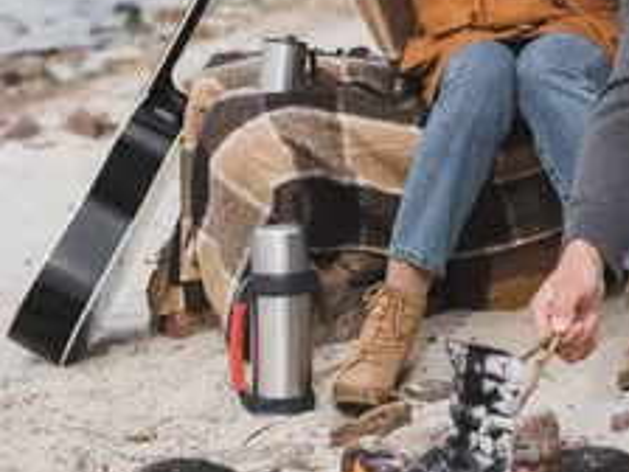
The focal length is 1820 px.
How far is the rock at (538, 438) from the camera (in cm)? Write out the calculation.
Edge pixels: (532, 413), (532, 466)
Physical size ≈ 9.1 cm
Size in pixels = 466 - 413 = 53 px
Distance from the camera = focal length · physical size / size in pixels = 1820 · 9.1 / 53 = 312.5 cm
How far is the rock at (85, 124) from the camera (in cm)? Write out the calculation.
Edge pixels: (65, 119), (112, 128)
Physical size ≈ 19.6 cm
Size in pixels = √((112 - 65)² + (128 - 119)²) = 48 px
Distance from the camera = focal length · physical size / size in pixels = 1820 · 19.6 / 48 = 743.2 cm
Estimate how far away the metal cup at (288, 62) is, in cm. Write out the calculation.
Edge pixels: (286, 35), (286, 95)
Physical size ≈ 14.7 cm
Size in pixels = 95 - 35 = 60 px
Distance from the camera = focal length · physical size / size in pixels = 1820 · 14.7 / 60 = 445.9 cm
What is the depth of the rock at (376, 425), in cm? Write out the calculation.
Edge pixels: (330, 434), (412, 413)
Physical size ≈ 16.7 cm
Size in pixels = √((412 - 330)² + (434 - 413)²) = 85 px
Distance from the camera = focal length · physical size / size in pixels = 1820 · 16.7 / 85 = 357.6 cm
